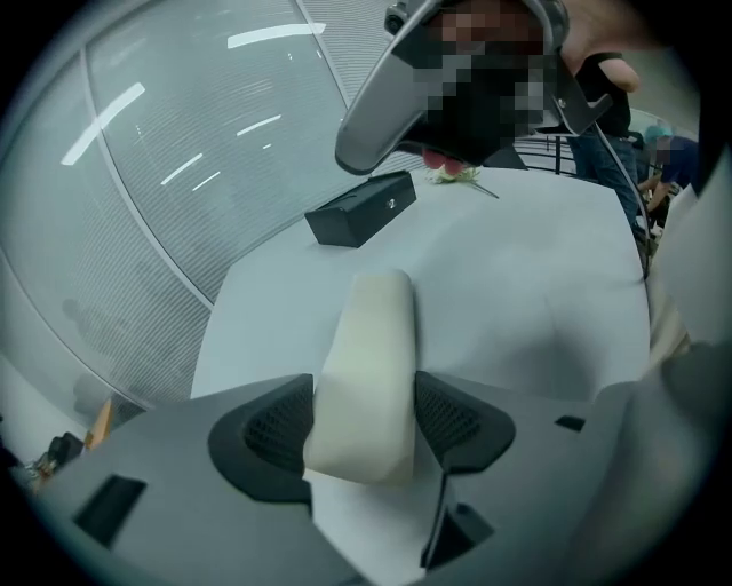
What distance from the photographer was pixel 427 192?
18.23 inches

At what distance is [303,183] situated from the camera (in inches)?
29.05

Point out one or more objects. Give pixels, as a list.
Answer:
- case (367, 355)

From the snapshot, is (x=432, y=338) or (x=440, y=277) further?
(x=440, y=277)

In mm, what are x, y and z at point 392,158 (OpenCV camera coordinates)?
(168, -830, 915)

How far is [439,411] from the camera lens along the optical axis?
0.223 feet

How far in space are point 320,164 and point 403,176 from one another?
589 mm

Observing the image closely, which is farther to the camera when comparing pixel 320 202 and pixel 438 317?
pixel 320 202

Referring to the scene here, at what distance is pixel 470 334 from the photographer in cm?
13.7

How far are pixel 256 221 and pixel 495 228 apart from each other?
2.904 feet

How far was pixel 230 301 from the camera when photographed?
375 millimetres

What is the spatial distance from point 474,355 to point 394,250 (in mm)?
203

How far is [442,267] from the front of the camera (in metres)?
0.21

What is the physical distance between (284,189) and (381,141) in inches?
33.59

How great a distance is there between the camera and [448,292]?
0.18m

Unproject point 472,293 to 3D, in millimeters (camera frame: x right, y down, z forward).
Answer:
(113, 2, 166)

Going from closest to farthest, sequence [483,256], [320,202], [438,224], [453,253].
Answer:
[483,256] < [453,253] < [438,224] < [320,202]

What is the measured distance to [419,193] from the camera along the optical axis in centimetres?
47.1
